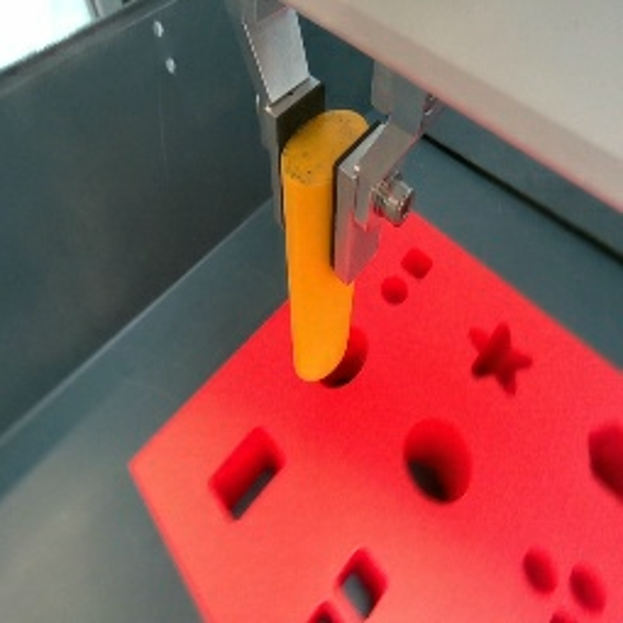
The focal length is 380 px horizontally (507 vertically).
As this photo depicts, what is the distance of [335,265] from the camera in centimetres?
13.7

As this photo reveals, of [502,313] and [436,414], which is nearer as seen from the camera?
[436,414]

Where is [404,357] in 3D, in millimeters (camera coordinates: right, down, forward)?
(56, 21, 232)

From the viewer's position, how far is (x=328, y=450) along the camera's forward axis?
207mm

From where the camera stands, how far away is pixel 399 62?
76 mm

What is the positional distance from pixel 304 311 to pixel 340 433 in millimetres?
73

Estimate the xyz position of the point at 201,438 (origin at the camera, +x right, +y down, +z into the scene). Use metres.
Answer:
(-0.061, 0.053, 0.212)

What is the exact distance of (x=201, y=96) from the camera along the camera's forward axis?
29.4cm

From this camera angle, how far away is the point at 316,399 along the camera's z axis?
0.221m

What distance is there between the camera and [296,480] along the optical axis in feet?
0.656

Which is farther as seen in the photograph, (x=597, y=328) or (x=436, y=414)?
(x=597, y=328)

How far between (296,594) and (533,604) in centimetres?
10.7

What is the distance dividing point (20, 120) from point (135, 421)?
16.0cm

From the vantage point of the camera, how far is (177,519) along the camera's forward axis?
0.192 m

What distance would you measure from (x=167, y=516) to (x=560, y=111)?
203 millimetres

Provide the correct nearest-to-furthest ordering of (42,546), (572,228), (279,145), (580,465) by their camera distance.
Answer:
(279,145) < (580,465) < (42,546) < (572,228)

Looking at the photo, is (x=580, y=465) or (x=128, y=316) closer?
(x=580, y=465)

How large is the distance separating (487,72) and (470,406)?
0.177 meters

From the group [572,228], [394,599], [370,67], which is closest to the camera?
[394,599]

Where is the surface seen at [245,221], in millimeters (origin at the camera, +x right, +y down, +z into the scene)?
(-62, -64, 359)

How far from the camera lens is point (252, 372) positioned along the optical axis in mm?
230

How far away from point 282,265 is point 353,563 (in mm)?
194

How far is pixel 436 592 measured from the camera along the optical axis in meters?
0.175
